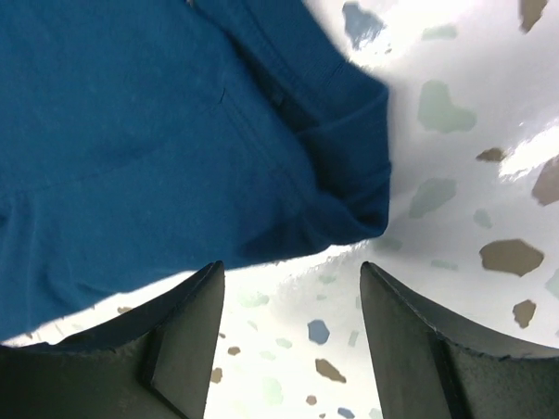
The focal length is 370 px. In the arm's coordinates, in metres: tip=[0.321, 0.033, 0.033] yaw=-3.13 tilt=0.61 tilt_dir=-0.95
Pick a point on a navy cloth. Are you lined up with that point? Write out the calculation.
Navy cloth: pixel (171, 136)
Spot straight below the gripper: (304, 256)
Gap right in the image ~ -0.067 m
Gap up in the image ~ 0.049 m
Image right, in the arm's axes = (cos(yaw), sin(yaw)) = (cos(-3.13), sin(-3.13)) = (-1.000, -0.012)
Image up, in the arm's axes = (-sin(yaw), cos(yaw)) = (0.012, -1.000)
Move = gap right * image right + gap up * image up = -0.067 * (-1.000, -0.012) + 0.049 * (0.012, -1.000) = (0.068, -0.048) m
New position = tip + move = (0.321, 0.033) + (0.068, -0.048) = (0.389, -0.015) m
Distance to move = sqrt(0.068**2 + (-0.048)**2) = 0.083 m
Lined up (within 0.02 m)? 0.083 >= 0.02, so no
